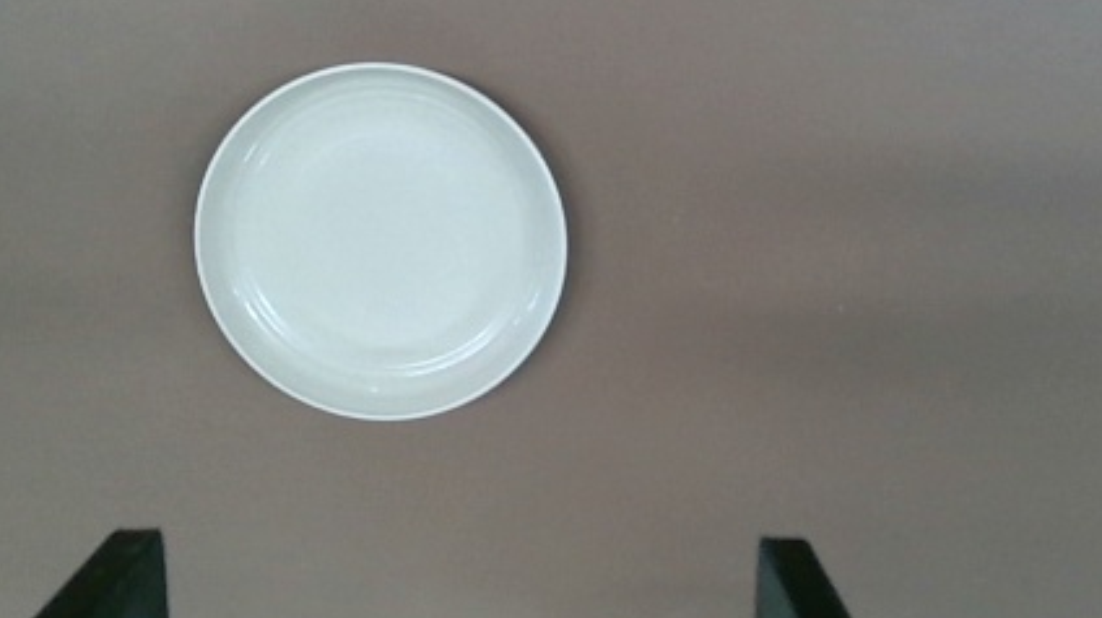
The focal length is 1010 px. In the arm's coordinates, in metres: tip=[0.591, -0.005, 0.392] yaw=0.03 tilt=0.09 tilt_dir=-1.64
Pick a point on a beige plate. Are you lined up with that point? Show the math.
Beige plate: pixel (380, 242)
Going straight down, the gripper lands at: (515, 161)
Gap right in the image ≈ -0.075 m
Gap up in the image ≈ -0.047 m
Image right, in the arm's axes = (cos(yaw), sin(yaw)) = (cos(0.03), sin(0.03)) = (1.000, 0.030)
Image up, in the arm's axes = (-sin(yaw), cos(yaw)) = (-0.030, 1.000)
Move = gap right * image right + gap up * image up = -0.075 * (1.000, 0.030) + (-0.047) * (-0.030, 1.000) = (-0.074, -0.049) m
Goal = tip + move = (0.591, -0.005) + (-0.074, -0.049) = (0.517, -0.054) m
Length of the move = sqrt((-0.074)^2 + (-0.049)^2) = 0.089 m
Lined up (within 0.02 m)? 0.089 >= 0.02, so no
